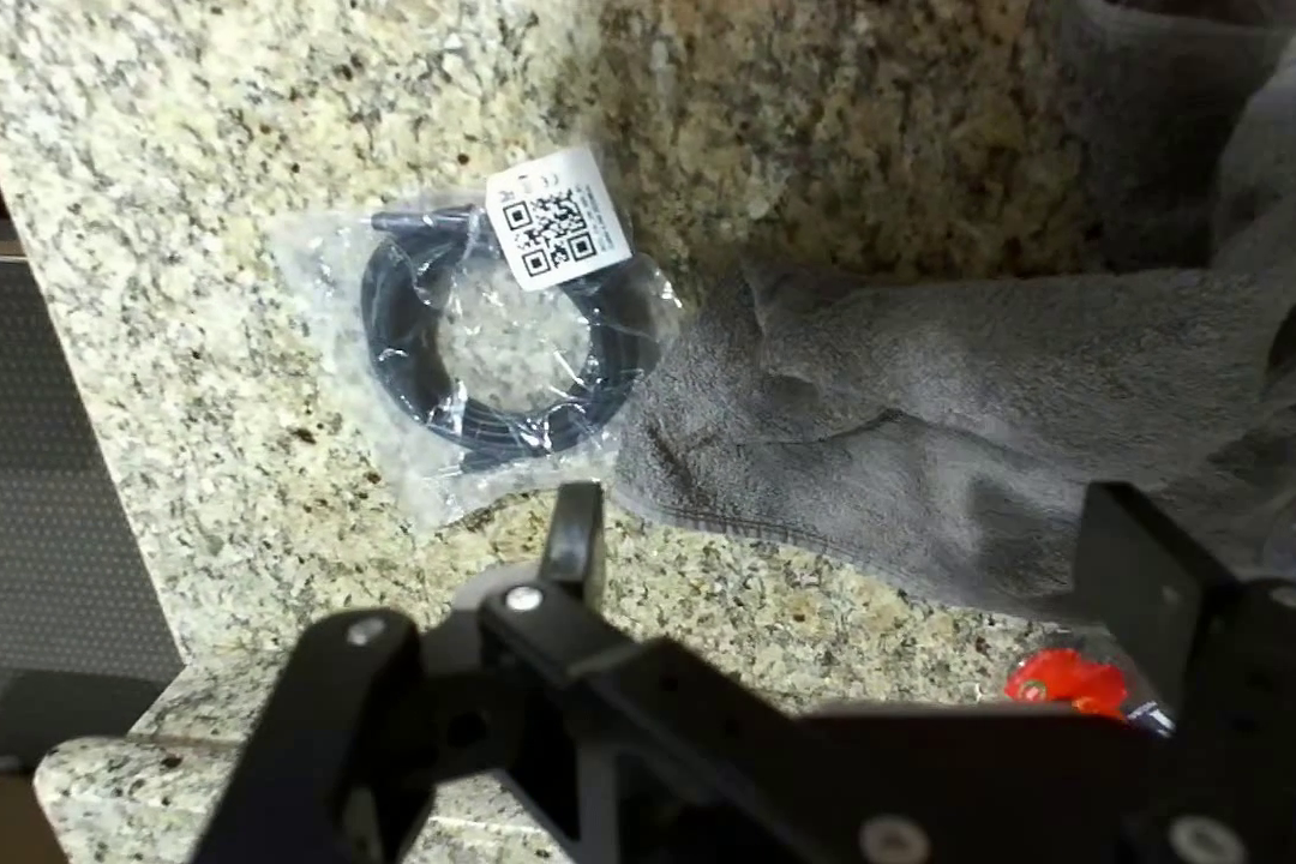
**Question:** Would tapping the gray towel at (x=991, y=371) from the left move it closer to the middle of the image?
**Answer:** no

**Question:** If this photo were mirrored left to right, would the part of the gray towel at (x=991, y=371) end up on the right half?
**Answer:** no

